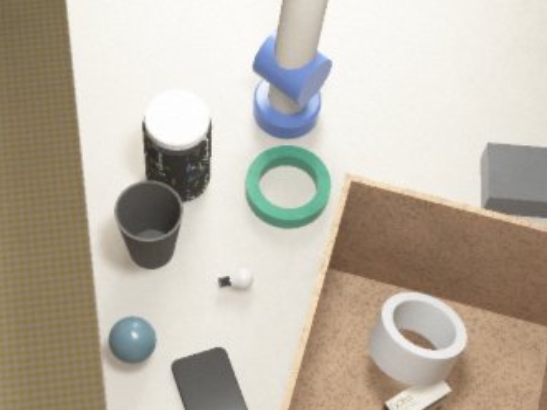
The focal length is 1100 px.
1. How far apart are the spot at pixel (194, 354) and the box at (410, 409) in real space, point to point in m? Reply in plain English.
Approximately 0.3 metres.
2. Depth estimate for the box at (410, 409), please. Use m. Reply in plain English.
1.2 metres, roughly.
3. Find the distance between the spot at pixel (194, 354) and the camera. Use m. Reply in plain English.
Somewhere near 1.3 metres.
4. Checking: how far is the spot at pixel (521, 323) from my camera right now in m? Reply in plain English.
The depth is 1.4 metres.
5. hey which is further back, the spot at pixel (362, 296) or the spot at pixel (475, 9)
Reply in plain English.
The spot at pixel (475, 9) lies farther out.
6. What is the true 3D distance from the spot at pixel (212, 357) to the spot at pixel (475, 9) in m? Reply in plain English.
It's about 0.6 metres.
